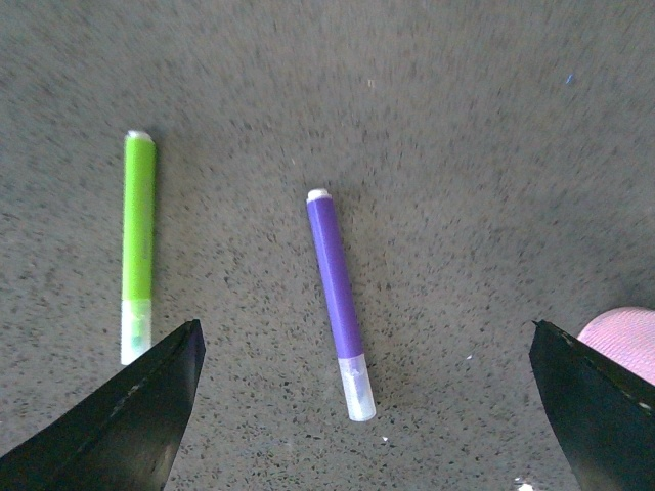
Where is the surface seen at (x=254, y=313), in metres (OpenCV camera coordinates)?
(-0.042, 0.036, 0.236)

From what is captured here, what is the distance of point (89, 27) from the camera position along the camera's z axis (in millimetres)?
253

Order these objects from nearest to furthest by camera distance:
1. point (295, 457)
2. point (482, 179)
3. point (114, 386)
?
point (114, 386) < point (295, 457) < point (482, 179)

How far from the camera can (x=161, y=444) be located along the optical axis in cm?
8.0

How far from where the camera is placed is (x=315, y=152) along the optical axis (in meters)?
0.248

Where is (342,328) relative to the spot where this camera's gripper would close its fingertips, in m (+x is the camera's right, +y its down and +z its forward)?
(0.000, 0.022, 0.127)

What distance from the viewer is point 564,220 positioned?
24.8cm

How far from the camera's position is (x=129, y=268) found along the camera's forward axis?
0.744 ft

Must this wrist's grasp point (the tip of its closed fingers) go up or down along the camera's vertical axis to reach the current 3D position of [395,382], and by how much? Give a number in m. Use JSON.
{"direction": "down", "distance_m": 0.054}

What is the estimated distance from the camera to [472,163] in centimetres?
25.0

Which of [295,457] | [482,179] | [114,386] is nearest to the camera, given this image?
[114,386]

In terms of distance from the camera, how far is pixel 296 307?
9.36 inches

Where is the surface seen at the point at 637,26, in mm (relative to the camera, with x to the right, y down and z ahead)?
(201, -146, 264)

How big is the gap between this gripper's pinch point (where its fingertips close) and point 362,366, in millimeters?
134

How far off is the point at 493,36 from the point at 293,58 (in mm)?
130

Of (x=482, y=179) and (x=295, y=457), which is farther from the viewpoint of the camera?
(x=482, y=179)

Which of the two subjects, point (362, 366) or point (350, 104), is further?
point (350, 104)

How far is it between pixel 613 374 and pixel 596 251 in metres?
0.202

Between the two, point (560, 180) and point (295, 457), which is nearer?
point (295, 457)

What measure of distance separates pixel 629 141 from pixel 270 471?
11.63 inches

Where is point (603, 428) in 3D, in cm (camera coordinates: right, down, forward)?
(5.2, 3.4, 7.7)

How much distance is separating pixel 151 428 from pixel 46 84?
0.260 m

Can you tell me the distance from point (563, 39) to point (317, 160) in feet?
0.587

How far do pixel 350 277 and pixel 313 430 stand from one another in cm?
8.9

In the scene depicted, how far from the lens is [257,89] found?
0.251 meters

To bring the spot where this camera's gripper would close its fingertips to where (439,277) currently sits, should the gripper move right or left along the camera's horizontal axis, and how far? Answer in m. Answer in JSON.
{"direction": "right", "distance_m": 0.058}

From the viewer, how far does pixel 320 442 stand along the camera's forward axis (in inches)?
9.04
